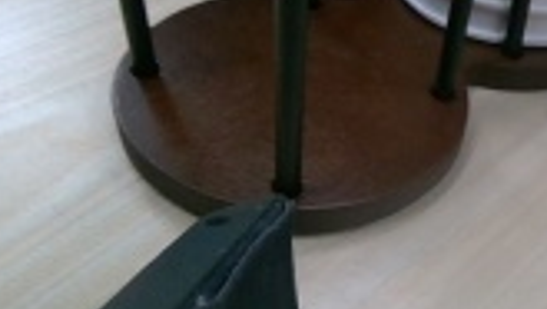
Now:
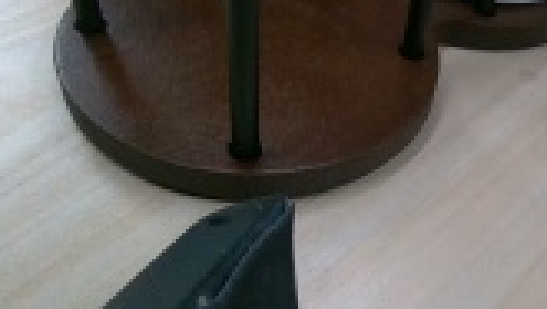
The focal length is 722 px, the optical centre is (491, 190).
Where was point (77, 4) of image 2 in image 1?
[134, 48]
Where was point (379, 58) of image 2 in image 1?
[413, 99]
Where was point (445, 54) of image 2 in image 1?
[474, 95]
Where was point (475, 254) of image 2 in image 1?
[504, 286]
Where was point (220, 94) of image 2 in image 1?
[264, 134]
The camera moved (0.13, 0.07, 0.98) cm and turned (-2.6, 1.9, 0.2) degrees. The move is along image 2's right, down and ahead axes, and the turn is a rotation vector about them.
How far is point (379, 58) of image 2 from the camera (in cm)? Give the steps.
In image 1: (413, 99)
Lens distortion: small
Corrected for the turn = (413, 99) rotated by (2.6, -1.9, -0.2) degrees = (388, 65)
Parallax in x = 388 - 379 = 9 px, too small to triangulate
Depth ≈ 22.0 cm
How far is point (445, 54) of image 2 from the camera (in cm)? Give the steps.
In image 1: (474, 95)
Lens distortion: small
Corrected for the turn = (474, 95) rotated by (2.6, -1.9, -0.2) degrees = (449, 61)
Parallax in y = 61 - 54 = 7 px, too small to triangulate
Depth ≈ 24.7 cm
